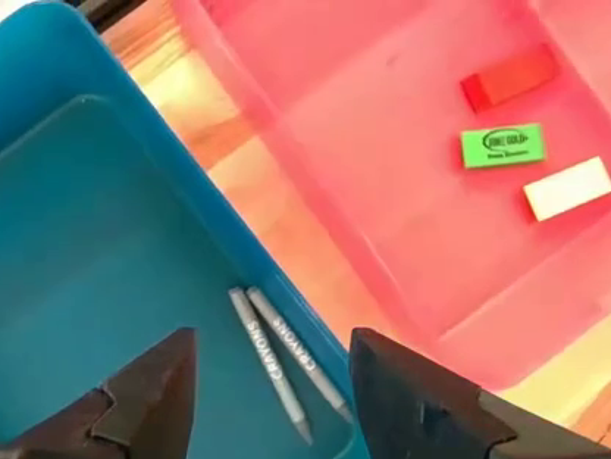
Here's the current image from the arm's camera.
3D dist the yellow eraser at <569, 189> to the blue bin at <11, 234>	29.9 cm
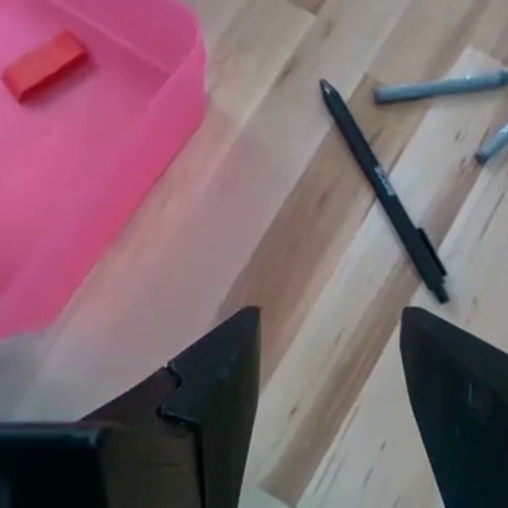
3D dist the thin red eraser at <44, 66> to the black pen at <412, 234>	23.5 cm
